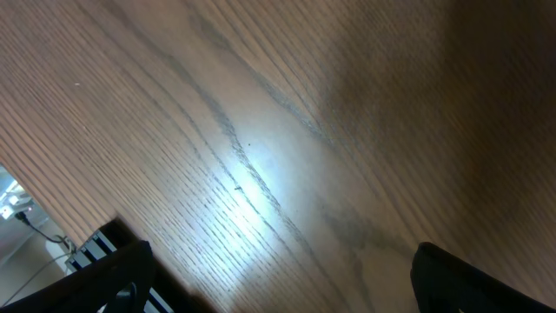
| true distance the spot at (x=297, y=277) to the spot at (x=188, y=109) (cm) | 17.4 |
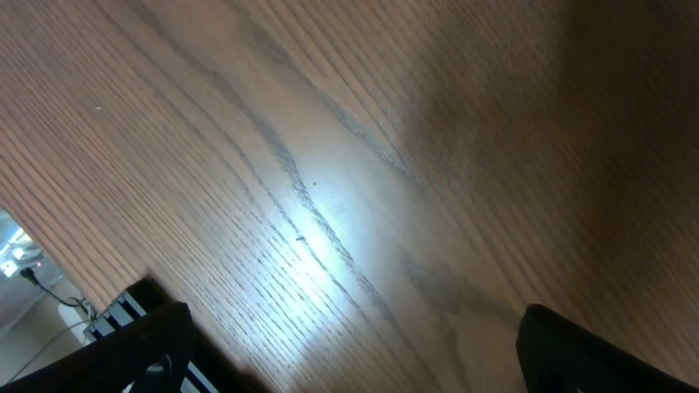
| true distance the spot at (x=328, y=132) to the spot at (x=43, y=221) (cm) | 24.0 |
